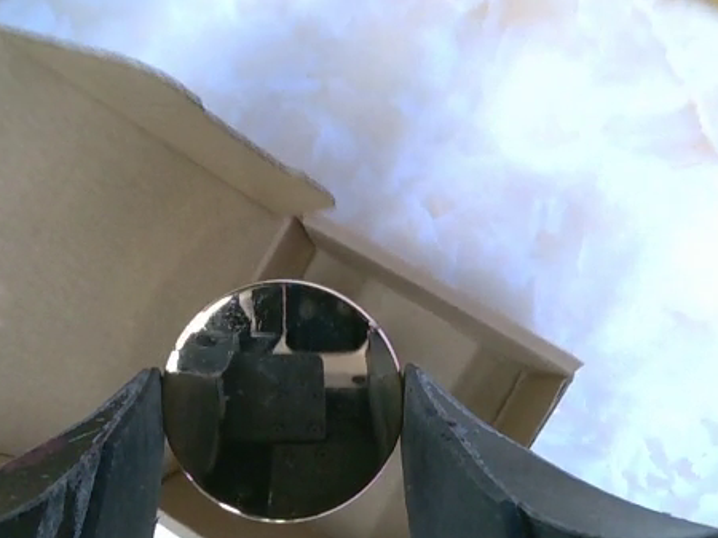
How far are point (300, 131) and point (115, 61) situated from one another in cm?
15.0

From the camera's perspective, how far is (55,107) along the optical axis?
137mm

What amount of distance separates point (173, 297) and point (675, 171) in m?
0.205

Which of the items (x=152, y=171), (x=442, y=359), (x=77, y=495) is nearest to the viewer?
(x=77, y=495)

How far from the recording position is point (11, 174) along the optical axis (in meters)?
0.137

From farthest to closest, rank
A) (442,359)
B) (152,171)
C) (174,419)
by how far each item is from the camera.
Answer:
(442,359)
(152,171)
(174,419)

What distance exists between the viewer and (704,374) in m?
0.256

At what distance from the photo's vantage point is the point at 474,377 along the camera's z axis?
10.09 inches

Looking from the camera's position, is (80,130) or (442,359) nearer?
(80,130)

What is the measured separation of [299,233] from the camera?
22.1cm

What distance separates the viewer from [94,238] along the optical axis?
0.158 metres

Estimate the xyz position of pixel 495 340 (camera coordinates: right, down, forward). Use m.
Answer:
(0.048, 0.026, 0.225)

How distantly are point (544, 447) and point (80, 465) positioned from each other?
20.9cm

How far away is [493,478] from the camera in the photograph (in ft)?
0.284

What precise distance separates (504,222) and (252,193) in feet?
0.392

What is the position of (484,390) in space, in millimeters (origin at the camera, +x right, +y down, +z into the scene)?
(50, 49, 256)

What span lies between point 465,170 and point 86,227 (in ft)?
0.527

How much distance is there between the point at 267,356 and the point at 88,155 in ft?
0.216

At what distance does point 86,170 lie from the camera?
0.148m

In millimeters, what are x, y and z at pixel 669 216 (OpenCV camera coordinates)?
(124, -21, 262)

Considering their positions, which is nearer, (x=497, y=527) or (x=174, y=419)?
(x=497, y=527)

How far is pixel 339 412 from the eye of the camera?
0.452 ft

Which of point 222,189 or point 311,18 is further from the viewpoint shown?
point 311,18
